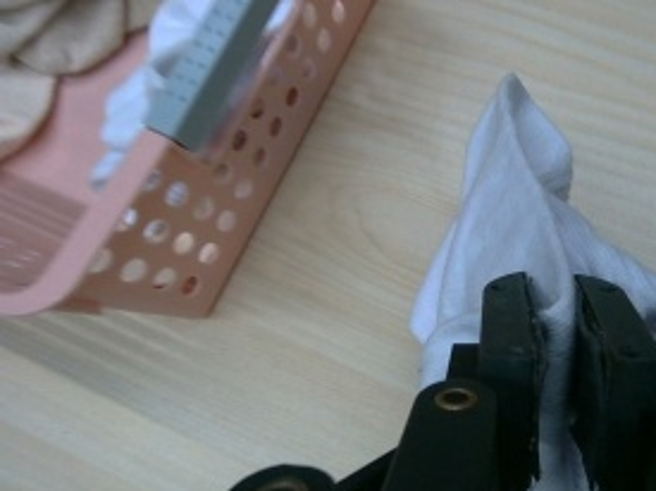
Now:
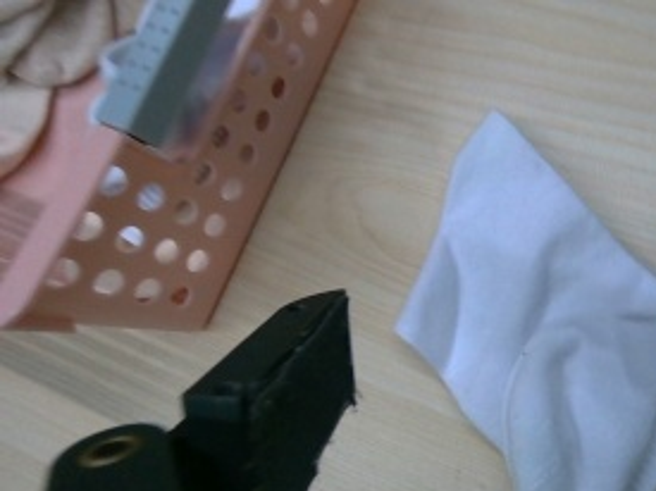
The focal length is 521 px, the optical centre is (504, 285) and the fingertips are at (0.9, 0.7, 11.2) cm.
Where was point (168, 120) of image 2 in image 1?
[204, 129]
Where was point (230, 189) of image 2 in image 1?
[242, 188]
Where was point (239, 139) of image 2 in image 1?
[255, 143]
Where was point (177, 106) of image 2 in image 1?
[212, 116]
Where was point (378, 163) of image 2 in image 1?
[378, 172]
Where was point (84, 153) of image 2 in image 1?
[129, 155]
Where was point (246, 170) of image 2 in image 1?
[258, 171]
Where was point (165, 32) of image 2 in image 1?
[211, 50]
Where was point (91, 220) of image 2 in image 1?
[129, 214]
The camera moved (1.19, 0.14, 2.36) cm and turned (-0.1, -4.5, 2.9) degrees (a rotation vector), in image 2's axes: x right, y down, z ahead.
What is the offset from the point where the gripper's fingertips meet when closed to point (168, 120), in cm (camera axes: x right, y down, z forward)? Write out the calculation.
Match in image 1: (204, 129)
Lens distortion: small
With the camera's turn undone = (204, 129) rotated by (0.1, 4.5, -2.9) degrees = (249, 148)
Shift in x = 249 - 168 = 81 px
Pixels from centre = 249 - 504 = -255 px
Depth = (focal length × move right - pixels from centre × move ahead) / shift = (521 × 1.19 - (-255) × 2.36) / 81 = (619.99 - (-601.8)) / 81 = 1221.79 / 81 = 15.1 cm
Right of the camera ≈ -9.9 cm
Down from the camera ≈ -4.8 cm
From the fingertips = (right, down, depth) - fingertips = (-9.9, -4.8, 15.1) - (0.9, 0.7, 11.2) = (-10.8, -5.5, 3.9) cm
If I closed now, would that point be between the fingertips? no
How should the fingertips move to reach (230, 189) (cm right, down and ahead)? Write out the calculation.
Match in image 1: (242, 188)
Lens distortion: small
With the camera's turn undone = (242, 188) rotated by (0.1, 4.5, -2.9) degrees = (287, 202)
Shift in x = 287 - 230 = 57 px
Pixels from centre = 287 - 504 = -217 px
Depth = (focal length × move right - pixels from centre × move ahead) / shift = (521 × 1.19 - (-217) × 2.36) / 57 = (619.99 - (-512.12)) / 57 = 1132.11 / 57 = 19.9 cm
Right of the camera = (x - centre x) × depth / focal length = (230 - 504) × 19.9 / 521 = -10.5 cm
Down from the camera = (y - centre y) × depth / focal length = (189 - 285) × 19.9 / 521 = -3.7 cm
From the fingertips = (right, down, depth) - fingertips = (-10.5, -3.7, 19.9) - (0.9, 0.7, 11.2) = (-11.4, -4.4, 8.7) cm
If I closed now, would that point be between the fingertips? no
